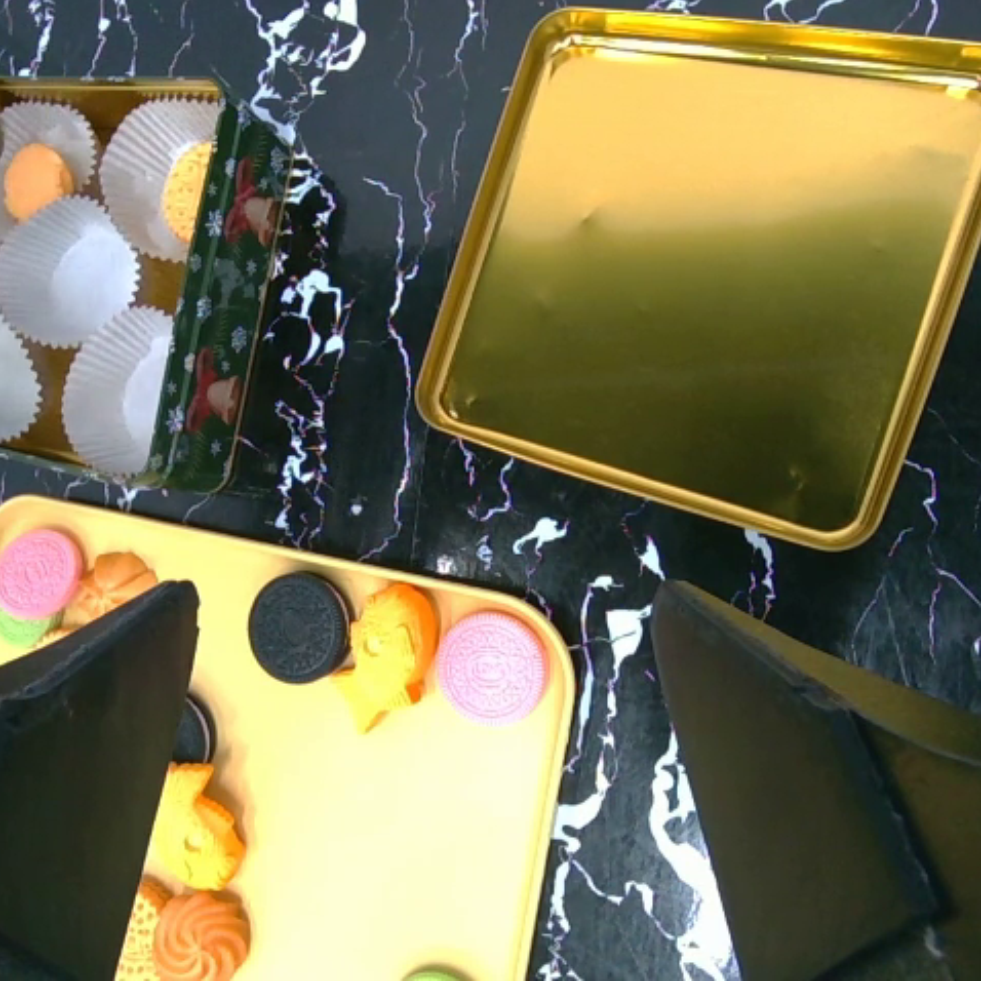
- Would a rightward sideways sweep of the gripper, in the camera's view, be the direction that could clip the orange swirl?
- no
- If x were measured leftward from the right edge, which of the orange swirl and the image centre would have the higher x, the object or the centre?
- the object
